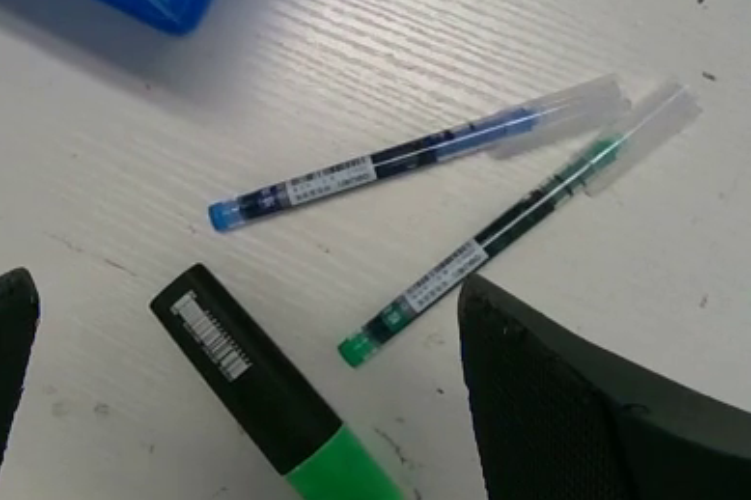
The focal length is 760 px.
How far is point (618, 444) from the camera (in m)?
0.080
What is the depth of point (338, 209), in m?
0.259
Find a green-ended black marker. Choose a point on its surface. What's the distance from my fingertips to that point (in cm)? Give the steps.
Where the fingertips would meet: at (244, 290), depth: about 14.9 cm
Green-ended black marker: at (244, 367), depth: about 25.0 cm
Ahead = object depth - fingertip depth = 25.0 - 14.9 = 10.1 cm
Right of the fingertips: about -0.4 cm
Down from the fingertips: about 3.7 cm
Distance = sqrt(ahead^2 + right^2 + down^2) = sqrt(10.1^2 + (-0.4)^2 + 3.7^2) = 10.8 cm
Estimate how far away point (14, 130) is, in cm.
27.0
